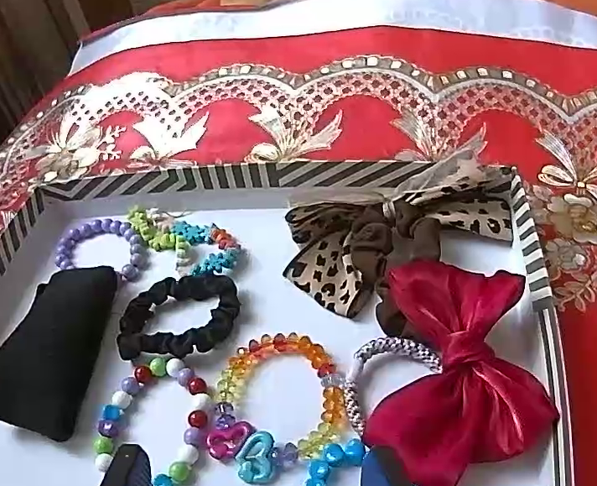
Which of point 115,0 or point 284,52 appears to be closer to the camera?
point 284,52

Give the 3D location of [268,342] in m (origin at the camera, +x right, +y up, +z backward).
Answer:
(-0.015, -0.050, -0.256)

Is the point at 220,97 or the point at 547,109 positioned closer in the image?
the point at 547,109

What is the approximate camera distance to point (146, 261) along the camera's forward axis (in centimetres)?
31.9

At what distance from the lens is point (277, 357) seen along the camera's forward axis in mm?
255

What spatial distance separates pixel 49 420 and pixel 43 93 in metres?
0.615

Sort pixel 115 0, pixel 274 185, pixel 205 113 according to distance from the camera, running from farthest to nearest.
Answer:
1. pixel 115 0
2. pixel 205 113
3. pixel 274 185

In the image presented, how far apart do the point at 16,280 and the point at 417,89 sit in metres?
0.318

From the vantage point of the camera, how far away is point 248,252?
31.0cm

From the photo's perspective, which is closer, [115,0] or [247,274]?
[247,274]

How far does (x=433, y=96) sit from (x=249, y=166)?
15.6cm

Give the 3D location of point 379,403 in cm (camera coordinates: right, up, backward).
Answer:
(3.5, -6.6, -20.7)

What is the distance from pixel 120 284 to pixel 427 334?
187 mm

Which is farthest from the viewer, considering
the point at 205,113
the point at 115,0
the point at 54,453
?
the point at 115,0

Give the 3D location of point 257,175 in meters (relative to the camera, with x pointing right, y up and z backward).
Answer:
(-0.025, 0.042, -0.321)

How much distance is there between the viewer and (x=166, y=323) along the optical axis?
280 mm

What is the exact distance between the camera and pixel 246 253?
0.309 metres

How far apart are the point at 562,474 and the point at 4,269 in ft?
1.114

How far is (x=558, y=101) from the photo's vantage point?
35.6 centimetres

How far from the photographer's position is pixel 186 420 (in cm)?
23.5

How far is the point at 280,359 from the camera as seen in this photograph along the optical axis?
253mm

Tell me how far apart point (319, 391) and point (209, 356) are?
0.202 feet

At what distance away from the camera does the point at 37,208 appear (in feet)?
1.122
